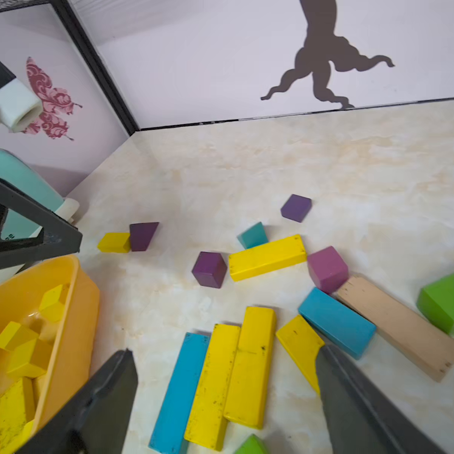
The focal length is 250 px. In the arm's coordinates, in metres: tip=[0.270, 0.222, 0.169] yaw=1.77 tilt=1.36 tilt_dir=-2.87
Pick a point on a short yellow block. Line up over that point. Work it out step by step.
Short yellow block: pixel (297, 342)
Going straight down, the gripper lands: below the picture
Error right in the picture ≈ 0.018 m
Error up in the picture ≈ 0.068 m
Picture right, in the arm's axes = (cos(yaw), sin(yaw)) = (cos(1.77), sin(1.77)) = (-0.198, 0.980)
Picture up, in the arm's axes = (-sin(yaw), cos(yaw)) = (-0.980, -0.198)
Move = error right × picture right + error up × picture up = 0.018 × (-0.198, 0.980) + 0.068 × (-0.980, -0.198) = (-0.070, 0.004) m
New position = tip + move = (0.270, 0.222) + (-0.070, 0.004) = (0.200, 0.226) m
Distance to move = √((-0.070)² + 0.004²) = 0.070 m
Lined up already (within 0.02 m)? 0.070 ≥ 0.02, so no
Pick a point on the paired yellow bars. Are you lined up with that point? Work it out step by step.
Paired yellow bars: pixel (237, 374)
Going straight down, the gripper lands: below the picture
Error right in the picture ≈ -0.040 m
Error up in the picture ≈ 0.051 m
Picture right, in the arm's axes = (cos(yaw), sin(yaw)) = (cos(1.77), sin(1.77)) = (-0.198, 0.980)
Picture up, in the arm's axes = (-sin(yaw), cos(yaw)) = (-0.980, -0.198)
Move = error right × picture right + error up × picture up = -0.040 × (-0.198, 0.980) + 0.051 × (-0.980, -0.198) = (-0.042, -0.049) m
New position = tip + move = (0.270, 0.222) + (-0.042, -0.049) = (0.228, 0.173) m
Distance to move = √((-0.042)² + (-0.049)²) = 0.065 m
Lined up (within 0.02 m)? 0.065 ≥ 0.02, so no
